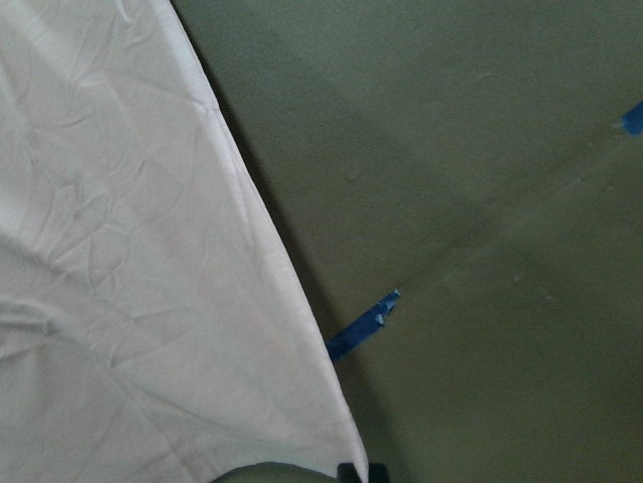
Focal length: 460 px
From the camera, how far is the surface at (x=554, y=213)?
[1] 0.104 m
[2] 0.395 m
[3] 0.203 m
3
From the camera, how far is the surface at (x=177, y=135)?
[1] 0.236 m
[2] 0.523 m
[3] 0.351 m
1
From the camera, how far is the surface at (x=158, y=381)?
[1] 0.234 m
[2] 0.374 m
1
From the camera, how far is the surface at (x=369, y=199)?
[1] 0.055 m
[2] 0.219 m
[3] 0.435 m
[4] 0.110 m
2
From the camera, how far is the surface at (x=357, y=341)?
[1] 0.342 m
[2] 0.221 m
2
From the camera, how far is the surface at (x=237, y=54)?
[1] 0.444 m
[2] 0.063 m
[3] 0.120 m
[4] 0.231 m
4
